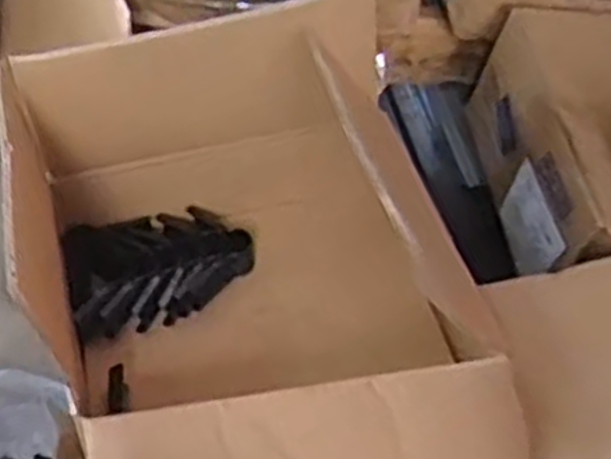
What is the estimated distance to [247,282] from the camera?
35.62 inches

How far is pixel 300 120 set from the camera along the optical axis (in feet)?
2.775

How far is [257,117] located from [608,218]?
30.2 centimetres

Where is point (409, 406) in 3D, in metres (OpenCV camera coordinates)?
(0.072, 0.126, 0.711)

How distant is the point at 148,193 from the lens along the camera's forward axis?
93.9 centimetres

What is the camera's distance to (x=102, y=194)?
0.953 m

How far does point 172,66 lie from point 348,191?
0.197 metres

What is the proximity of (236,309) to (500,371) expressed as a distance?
0.903 ft

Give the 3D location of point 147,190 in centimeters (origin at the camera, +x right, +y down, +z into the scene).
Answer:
(-15.5, -3.8, 93.9)

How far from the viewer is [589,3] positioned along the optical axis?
106.6 cm

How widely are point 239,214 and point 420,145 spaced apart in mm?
326

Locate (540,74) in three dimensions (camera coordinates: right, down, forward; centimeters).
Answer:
(22.8, -15.4, 100.2)

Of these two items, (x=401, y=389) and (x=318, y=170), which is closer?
(x=401, y=389)

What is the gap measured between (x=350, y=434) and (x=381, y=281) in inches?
6.57

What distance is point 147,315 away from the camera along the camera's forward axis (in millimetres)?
856

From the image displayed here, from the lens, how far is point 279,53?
0.823 m

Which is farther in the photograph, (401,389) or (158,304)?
(158,304)

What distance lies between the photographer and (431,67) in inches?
44.45

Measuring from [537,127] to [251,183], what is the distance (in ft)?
0.878

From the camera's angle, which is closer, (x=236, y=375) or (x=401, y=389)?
(x=401, y=389)

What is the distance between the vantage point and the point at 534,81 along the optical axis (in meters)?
1.012
